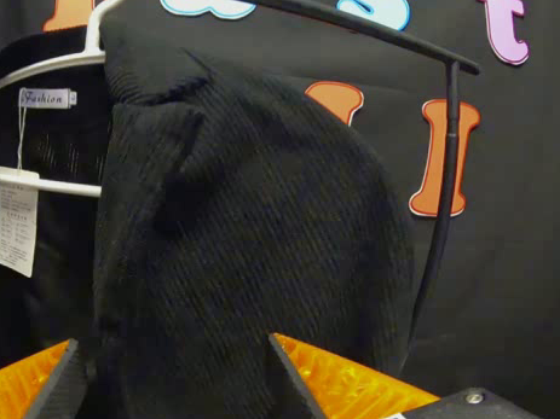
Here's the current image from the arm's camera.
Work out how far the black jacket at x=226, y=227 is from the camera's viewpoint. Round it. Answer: around 18 centimeters
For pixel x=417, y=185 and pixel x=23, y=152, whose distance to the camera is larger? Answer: pixel x=417, y=185
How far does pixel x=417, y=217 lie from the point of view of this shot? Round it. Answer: around 93 centimeters
